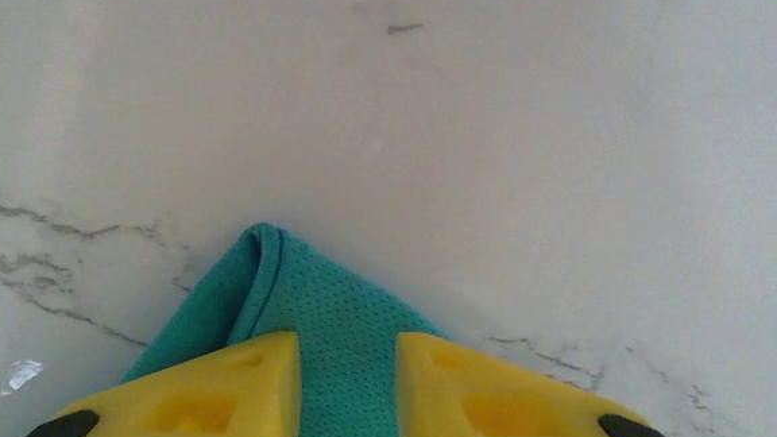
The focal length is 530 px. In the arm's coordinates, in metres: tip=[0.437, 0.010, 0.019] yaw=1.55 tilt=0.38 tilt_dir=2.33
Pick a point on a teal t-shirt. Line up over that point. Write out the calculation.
Teal t-shirt: pixel (319, 305)
Spot straight below the gripper: (348, 360)
Offset right in the picture ≈ -0.005 m
Offset up in the picture ≈ 0.011 m
Picture right, in the arm's axes = (cos(yaw), sin(yaw)) = (cos(1.55), sin(1.55)) = (0.021, 1.000)
Picture up, in the arm's axes = (-sin(yaw), cos(yaw)) = (-1.000, 0.021)
Move = offset right · picture right + offset up · picture up = -0.005 · (0.021, 1.000) + 0.011 · (-1.000, 0.021) = (-0.011, -0.005) m
Target = tip + move = (0.437, 0.010) + (-0.011, -0.005) = (0.426, 0.005) m
Length of the move = √((-0.011)² + (-0.005)²) = 0.012 m
Lined up before the move (within 0.02 m)? 0.012 < 0.02, so yes
